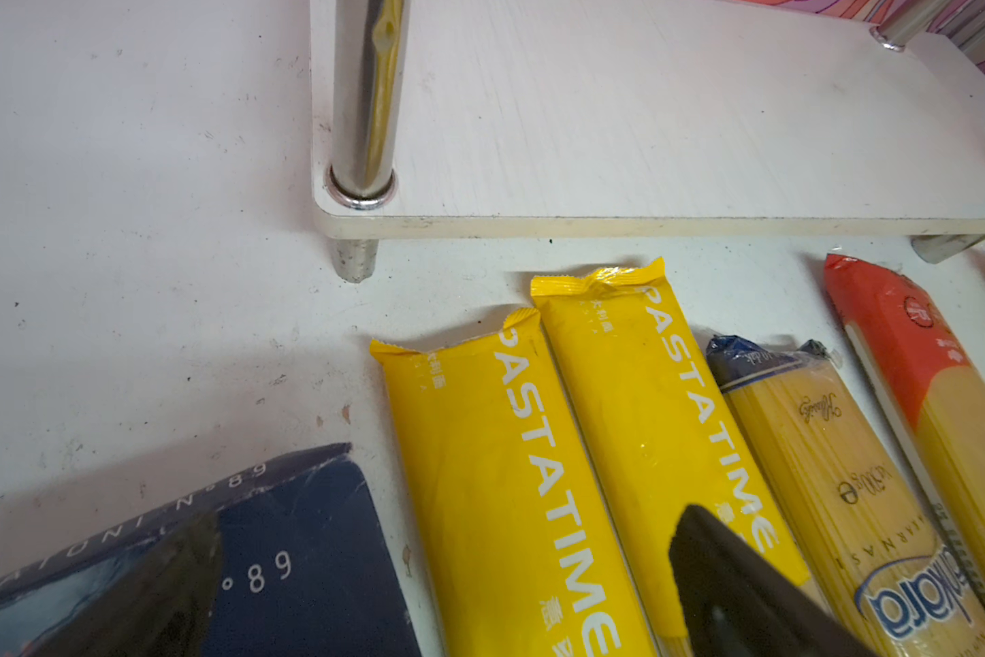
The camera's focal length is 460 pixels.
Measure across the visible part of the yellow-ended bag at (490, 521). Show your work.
True size ~ 7.9 cm
Edges: (423, 539), (600, 494)
Apparent size = sqrt((600 - 423)**2 + (539 - 494)**2) = 183 px
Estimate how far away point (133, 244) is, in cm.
23.5
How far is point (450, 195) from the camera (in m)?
0.209
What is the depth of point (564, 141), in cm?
24.3
